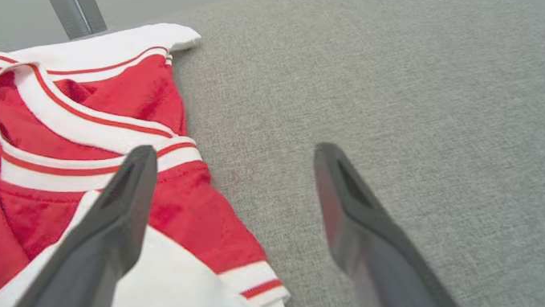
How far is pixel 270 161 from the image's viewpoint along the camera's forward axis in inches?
8.52

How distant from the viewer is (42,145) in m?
0.20

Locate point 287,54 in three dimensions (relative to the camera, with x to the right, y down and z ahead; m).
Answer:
(0.011, -0.073, 0.292)

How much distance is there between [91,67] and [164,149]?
0.12m

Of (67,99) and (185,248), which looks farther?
(67,99)

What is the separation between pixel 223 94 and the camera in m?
0.26

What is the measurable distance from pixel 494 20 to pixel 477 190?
0.559 ft

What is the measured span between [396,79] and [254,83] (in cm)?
9.0

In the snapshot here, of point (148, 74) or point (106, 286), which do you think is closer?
point (106, 286)

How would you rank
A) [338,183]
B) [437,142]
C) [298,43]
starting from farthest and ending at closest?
1. [298,43]
2. [437,142]
3. [338,183]

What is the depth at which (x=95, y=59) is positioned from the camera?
0.899 feet

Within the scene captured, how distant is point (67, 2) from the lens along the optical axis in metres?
0.64

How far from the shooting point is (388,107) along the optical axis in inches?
9.44

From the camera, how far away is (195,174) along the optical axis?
0.19 metres

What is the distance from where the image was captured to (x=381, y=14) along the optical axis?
32.4cm

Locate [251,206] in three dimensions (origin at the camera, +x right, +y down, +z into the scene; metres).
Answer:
(-0.010, 0.026, 0.197)

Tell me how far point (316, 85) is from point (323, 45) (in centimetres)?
5.2

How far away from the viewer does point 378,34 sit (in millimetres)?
300

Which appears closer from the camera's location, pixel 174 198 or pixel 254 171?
pixel 174 198

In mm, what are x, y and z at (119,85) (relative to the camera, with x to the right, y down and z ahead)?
(-97, -43, 242)

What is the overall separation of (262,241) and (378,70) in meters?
0.15

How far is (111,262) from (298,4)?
0.33 m

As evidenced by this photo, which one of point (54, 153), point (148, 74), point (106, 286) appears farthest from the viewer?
point (148, 74)
